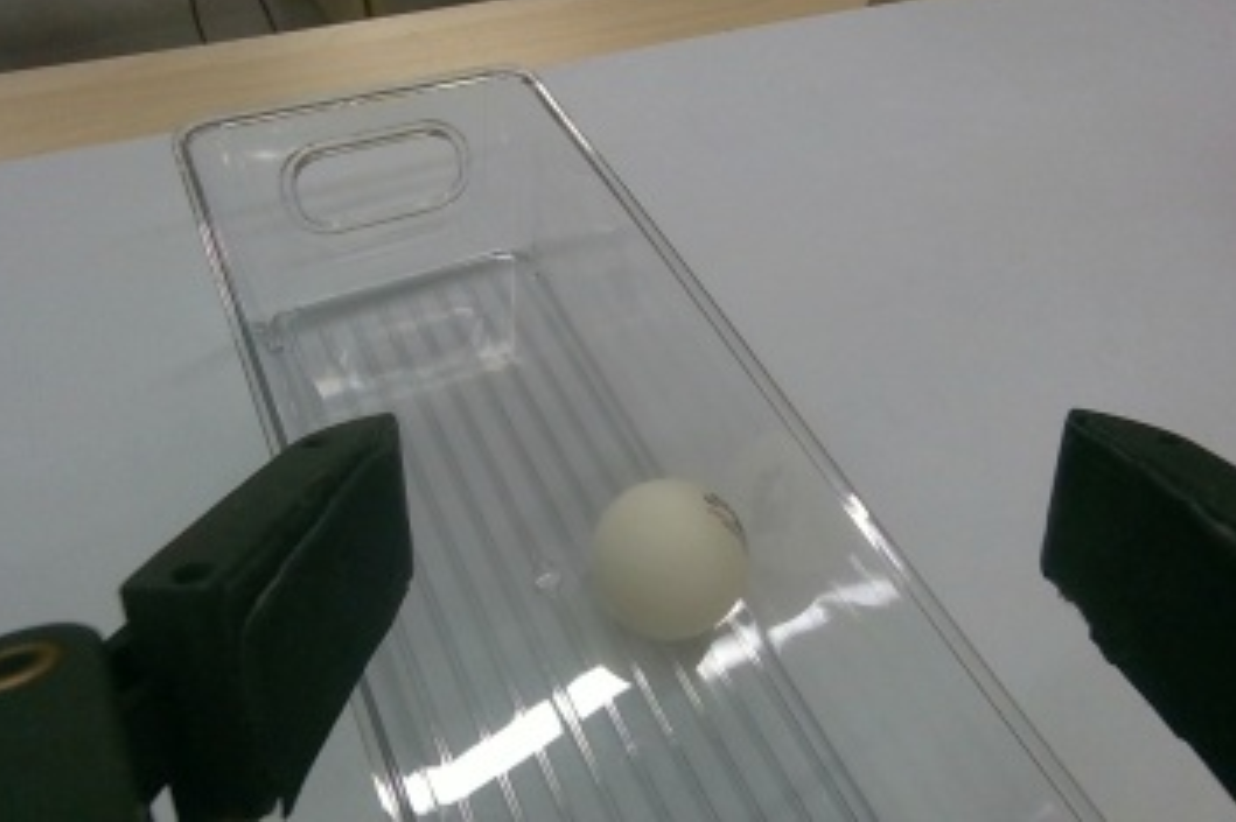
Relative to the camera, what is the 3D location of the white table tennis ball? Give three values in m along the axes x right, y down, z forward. (0.004, 0.036, 0.182)
